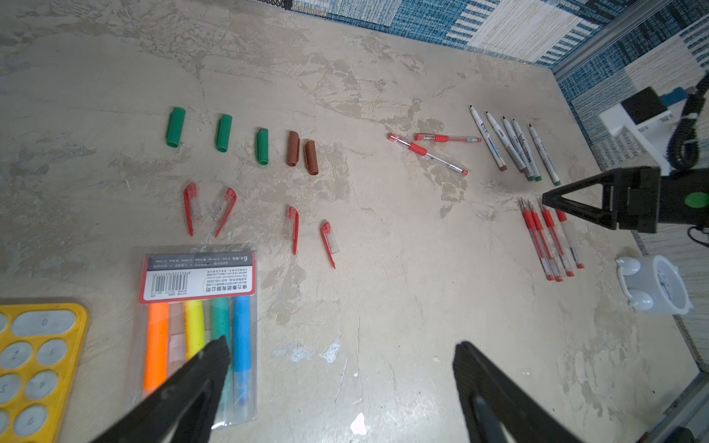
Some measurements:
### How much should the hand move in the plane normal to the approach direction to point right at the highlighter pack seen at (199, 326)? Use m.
left: 0.124; down: 0.089

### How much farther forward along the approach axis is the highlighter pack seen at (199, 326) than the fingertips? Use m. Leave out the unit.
0.089

